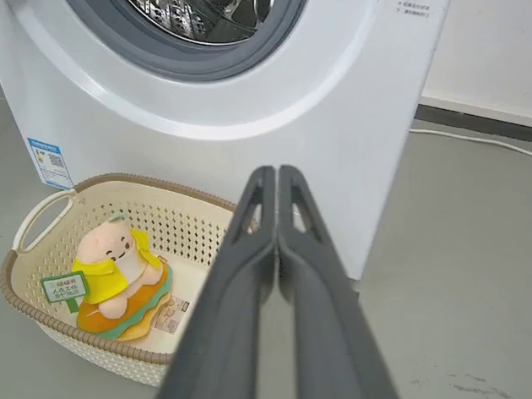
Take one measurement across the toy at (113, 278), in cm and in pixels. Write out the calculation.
Real span: about 13.7 cm
Edge pixels: (76, 255), (159, 307)
Span in pixels = sqrt((159 - 76)^2 + (307 - 255)^2) = 98 px
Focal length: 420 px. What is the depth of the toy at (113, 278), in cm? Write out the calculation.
Distance = focal length * real span / span in pixels = 420 * 13.7 / 98 = 58.7 cm
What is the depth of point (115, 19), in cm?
55.5
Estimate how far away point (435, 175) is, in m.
0.894
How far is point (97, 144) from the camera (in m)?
0.652
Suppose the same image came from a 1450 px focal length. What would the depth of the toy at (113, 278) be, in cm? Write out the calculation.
Distance = focal length * real span / span in pixels = 1450 * 13.7 / 98 = 202.7 cm
